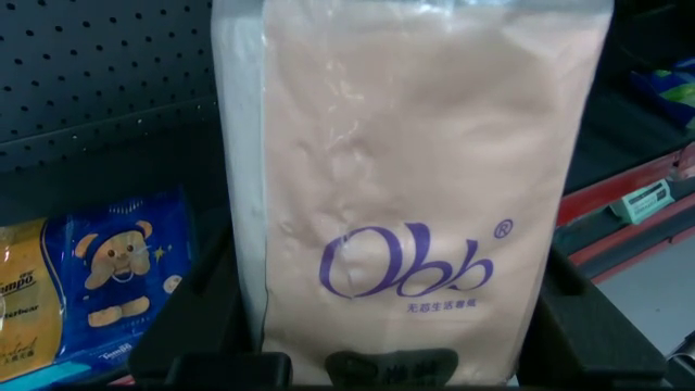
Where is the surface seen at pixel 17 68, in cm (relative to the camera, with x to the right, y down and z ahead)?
(-35.9, -14.4, 38.4)

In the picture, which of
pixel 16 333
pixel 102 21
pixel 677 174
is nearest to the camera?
pixel 16 333

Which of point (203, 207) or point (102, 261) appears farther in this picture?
point (203, 207)

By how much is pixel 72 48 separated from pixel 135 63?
0.203 ft

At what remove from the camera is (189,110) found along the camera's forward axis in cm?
49.5

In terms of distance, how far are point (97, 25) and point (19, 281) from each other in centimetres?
27.8

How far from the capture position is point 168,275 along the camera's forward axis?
31.4 cm

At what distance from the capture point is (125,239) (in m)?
0.333

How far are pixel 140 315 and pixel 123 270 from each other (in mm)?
48

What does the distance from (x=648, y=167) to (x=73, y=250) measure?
714mm

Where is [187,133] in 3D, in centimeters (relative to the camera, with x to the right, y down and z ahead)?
(-22.5, -9.5, 50.1)

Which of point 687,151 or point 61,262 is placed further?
point 687,151

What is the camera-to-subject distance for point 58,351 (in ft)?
0.897

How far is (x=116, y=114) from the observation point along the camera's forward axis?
45.7 cm

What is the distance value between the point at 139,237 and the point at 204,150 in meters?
0.183

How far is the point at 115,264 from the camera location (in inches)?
12.50

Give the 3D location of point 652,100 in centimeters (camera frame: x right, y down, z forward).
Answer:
(51.7, -16.9, 59.1)

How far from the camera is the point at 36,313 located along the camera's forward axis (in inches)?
11.32

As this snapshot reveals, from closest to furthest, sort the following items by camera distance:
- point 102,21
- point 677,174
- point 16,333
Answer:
1. point 16,333
2. point 102,21
3. point 677,174

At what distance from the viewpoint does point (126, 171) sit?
46.1 centimetres

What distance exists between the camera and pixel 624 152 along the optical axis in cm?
51.3

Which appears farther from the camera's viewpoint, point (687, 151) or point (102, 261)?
point (687, 151)

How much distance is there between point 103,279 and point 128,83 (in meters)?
0.260
